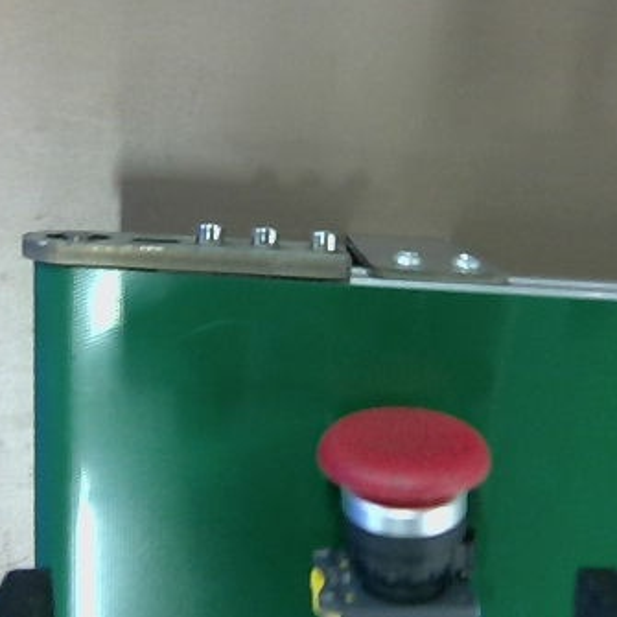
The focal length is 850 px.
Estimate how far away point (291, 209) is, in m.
0.276
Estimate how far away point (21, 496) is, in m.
0.298
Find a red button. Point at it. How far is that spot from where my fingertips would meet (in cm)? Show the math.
Where the fingertips would meet: at (321, 586), depth ≈ 16.0 cm
Red button: at (411, 459), depth ≈ 21.0 cm
Ahead = object depth - fingertip depth = 21.0 - 16.0 = 5.0 cm
Right of the fingertips ≈ 2.6 cm
Down from the fingertips ≈ -1.3 cm
Distance = √(ahead² + right² + down²) = √(5.0² + 2.6² + (-1.3)²) = 5.8 cm
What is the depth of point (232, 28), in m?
0.265
